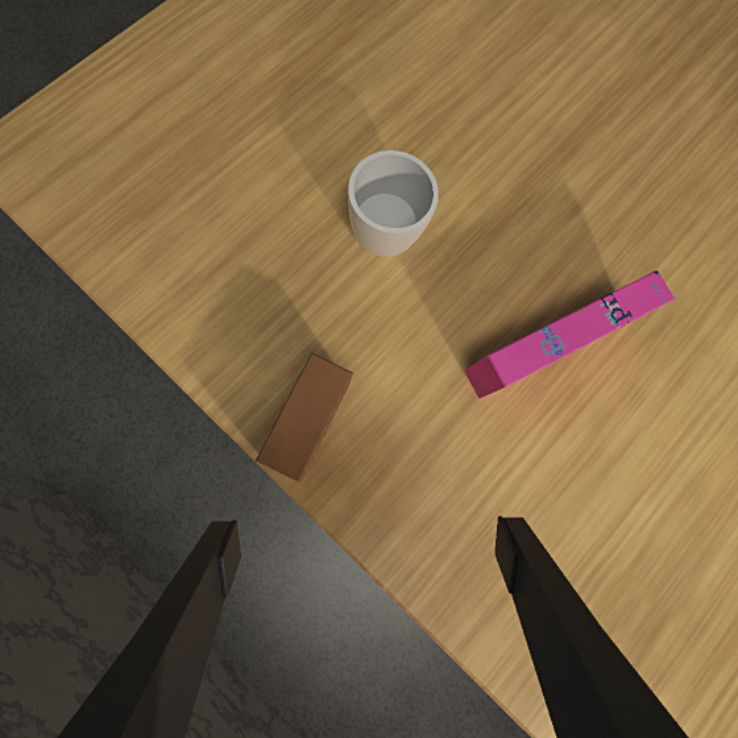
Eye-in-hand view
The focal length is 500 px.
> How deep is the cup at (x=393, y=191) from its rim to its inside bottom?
around 4 cm
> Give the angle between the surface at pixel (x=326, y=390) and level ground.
around 0 deg
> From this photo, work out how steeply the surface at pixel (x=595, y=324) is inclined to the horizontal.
around 0 deg
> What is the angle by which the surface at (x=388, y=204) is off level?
around 0 deg
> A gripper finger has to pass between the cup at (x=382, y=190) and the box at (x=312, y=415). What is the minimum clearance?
around 8 cm
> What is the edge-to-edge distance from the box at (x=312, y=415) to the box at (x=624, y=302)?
around 7 cm
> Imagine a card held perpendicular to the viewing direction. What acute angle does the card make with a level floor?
around 12 deg
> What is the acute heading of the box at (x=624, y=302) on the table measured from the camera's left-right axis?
around 27 deg
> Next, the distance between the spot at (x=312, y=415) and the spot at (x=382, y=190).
around 16 cm
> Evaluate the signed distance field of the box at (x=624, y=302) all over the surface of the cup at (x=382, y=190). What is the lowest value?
around 8 cm
